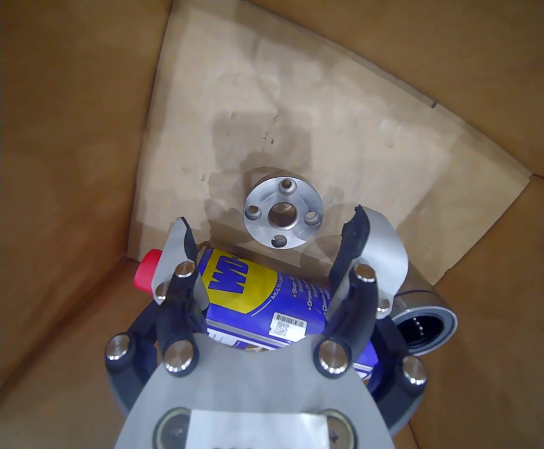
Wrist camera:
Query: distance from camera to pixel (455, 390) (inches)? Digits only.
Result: 5.3
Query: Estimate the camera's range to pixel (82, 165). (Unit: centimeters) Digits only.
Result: 10.3
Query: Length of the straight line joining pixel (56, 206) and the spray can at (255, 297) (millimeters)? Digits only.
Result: 121
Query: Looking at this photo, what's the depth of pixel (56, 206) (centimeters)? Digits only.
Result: 9.6
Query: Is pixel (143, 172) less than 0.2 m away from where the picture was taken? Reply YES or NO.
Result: YES
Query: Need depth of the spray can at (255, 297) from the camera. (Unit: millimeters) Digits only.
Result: 138
